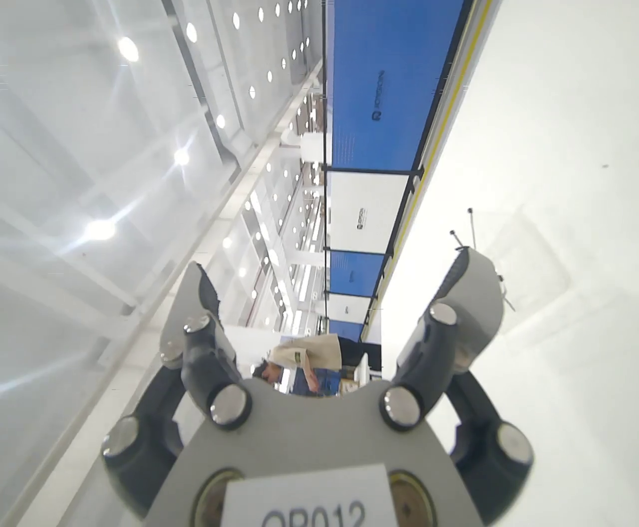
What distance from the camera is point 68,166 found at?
2.937m

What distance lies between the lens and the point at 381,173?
253.3 centimetres

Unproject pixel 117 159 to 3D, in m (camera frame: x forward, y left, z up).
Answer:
(3.487, 3.248, 1.453)

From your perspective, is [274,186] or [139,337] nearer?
[139,337]

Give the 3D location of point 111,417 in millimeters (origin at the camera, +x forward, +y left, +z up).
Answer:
(3409, 3299, -2576)

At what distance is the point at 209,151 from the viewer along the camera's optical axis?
207.69 inches

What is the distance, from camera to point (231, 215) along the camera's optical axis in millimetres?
5683

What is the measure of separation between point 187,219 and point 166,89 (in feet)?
7.997

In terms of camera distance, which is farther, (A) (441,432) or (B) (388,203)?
(B) (388,203)

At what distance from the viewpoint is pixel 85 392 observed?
11.604 feet

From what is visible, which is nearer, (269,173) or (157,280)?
(157,280)

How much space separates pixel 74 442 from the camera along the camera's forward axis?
123.67 inches

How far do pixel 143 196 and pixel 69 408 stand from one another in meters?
3.510

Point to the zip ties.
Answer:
(472, 224)

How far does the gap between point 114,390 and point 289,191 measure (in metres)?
6.066

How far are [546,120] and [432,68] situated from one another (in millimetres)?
2190

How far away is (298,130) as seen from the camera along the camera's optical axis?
722.2 cm

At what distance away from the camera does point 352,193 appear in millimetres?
2752
